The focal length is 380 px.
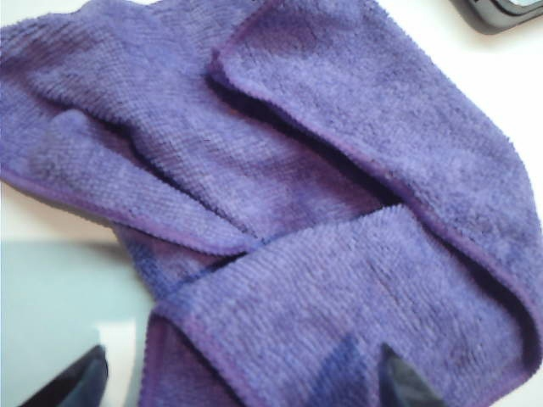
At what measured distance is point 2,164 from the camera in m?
0.136

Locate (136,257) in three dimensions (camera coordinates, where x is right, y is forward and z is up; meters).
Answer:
(-0.050, 0.136, -0.019)

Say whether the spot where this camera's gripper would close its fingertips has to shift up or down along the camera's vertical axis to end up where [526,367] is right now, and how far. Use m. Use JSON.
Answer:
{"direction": "down", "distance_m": 0.025}

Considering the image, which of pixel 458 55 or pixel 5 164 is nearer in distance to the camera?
pixel 5 164

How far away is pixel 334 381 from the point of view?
0.361ft

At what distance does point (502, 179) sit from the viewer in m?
0.161

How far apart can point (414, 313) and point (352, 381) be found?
0.104 ft

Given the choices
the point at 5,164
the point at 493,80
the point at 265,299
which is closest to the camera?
the point at 265,299

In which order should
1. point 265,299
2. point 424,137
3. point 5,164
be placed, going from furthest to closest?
1. point 424,137
2. point 5,164
3. point 265,299

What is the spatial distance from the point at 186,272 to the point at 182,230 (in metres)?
0.015

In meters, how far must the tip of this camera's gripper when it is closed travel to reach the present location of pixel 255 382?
0.012

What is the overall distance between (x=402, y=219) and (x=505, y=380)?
0.232 ft

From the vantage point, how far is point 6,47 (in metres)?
0.138

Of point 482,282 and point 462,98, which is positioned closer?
point 482,282

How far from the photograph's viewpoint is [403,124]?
164 millimetres

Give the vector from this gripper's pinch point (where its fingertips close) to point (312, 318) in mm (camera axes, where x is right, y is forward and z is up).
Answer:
(19, 18, 5)

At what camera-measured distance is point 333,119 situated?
0.502 feet

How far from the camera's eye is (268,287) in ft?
0.360

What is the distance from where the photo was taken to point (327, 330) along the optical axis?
11.3 centimetres

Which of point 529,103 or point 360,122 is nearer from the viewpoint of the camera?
point 360,122

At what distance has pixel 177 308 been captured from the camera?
10.2cm

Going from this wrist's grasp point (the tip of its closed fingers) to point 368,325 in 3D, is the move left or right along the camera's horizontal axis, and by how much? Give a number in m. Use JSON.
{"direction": "right", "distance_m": 0.037}

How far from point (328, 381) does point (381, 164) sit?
7.9 cm

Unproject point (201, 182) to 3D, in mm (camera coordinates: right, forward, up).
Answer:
(-28, 139, 8)

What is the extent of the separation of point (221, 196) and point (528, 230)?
12.2cm

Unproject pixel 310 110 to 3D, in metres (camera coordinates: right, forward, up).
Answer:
(0.013, 0.152, 0.037)

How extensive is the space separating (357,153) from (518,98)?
0.350 ft
